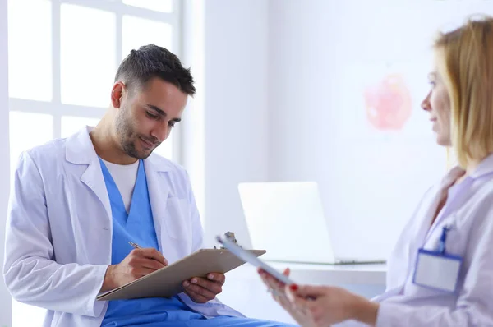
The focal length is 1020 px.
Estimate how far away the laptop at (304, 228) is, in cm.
252.3
